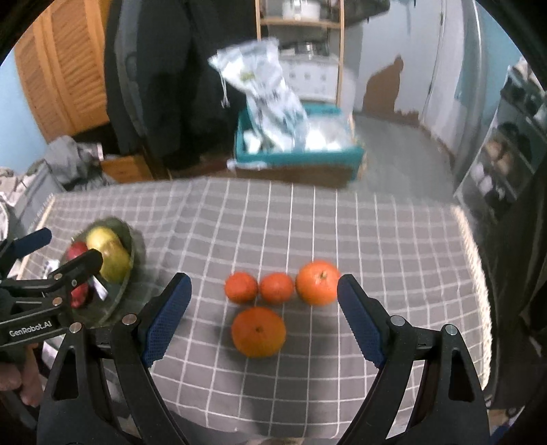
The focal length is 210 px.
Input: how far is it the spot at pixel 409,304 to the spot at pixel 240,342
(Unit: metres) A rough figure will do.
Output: Best guess: 0.26 metres.
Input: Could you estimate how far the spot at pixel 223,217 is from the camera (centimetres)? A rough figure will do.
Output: I'd say 37 centimetres.
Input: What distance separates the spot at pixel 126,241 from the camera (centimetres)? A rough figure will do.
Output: The spot at pixel 126,241 sits about 32 centimetres away.
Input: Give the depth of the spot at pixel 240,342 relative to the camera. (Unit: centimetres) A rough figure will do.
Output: Estimated at 21 centimetres.
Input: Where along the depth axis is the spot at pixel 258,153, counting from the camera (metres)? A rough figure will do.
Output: Looks like 0.51 metres.
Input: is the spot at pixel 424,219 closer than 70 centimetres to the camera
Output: yes
